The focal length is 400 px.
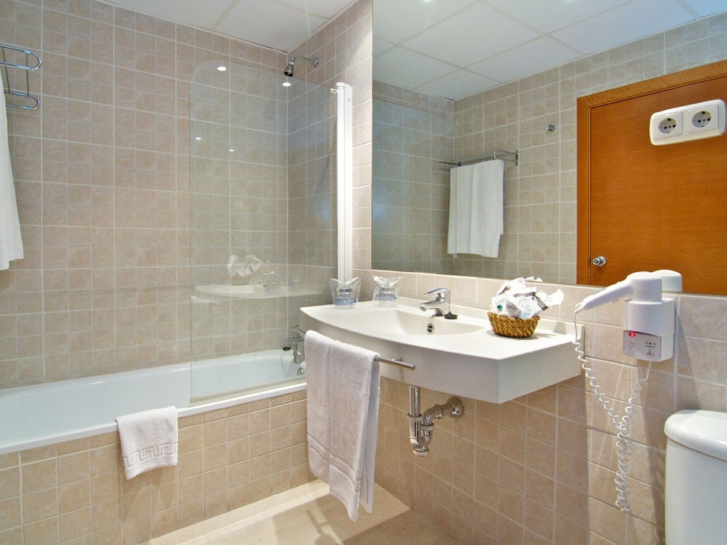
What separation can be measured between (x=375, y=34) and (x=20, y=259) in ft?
6.75

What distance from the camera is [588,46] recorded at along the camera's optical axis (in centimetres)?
119

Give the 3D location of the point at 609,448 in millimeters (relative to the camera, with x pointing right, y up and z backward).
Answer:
(691, -494, -1124)

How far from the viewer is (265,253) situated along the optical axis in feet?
6.51

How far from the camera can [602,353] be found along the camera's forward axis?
1.13 metres

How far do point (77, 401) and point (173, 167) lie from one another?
136 centimetres

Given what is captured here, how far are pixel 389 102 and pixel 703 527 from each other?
1815 mm

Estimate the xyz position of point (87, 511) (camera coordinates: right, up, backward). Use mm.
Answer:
(-1014, -881, -1473)

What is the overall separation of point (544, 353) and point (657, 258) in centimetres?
38

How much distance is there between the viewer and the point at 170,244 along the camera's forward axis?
235 centimetres

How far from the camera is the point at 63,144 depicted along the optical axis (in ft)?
6.72

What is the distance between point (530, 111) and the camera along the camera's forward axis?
4.34 feet

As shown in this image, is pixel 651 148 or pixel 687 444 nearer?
pixel 687 444

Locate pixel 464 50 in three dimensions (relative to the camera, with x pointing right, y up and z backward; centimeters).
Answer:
(39, 86, -155)

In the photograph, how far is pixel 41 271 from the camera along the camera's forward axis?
202cm

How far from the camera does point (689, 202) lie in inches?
38.3

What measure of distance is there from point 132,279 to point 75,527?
1212 mm

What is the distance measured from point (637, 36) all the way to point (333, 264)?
1.53 meters

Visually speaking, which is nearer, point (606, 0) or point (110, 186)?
point (606, 0)

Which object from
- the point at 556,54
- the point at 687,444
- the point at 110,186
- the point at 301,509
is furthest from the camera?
the point at 110,186

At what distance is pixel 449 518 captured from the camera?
161 cm

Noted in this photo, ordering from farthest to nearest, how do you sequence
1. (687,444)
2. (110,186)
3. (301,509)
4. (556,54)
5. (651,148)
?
(110,186)
(301,509)
(556,54)
(651,148)
(687,444)

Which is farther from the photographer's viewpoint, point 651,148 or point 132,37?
point 132,37
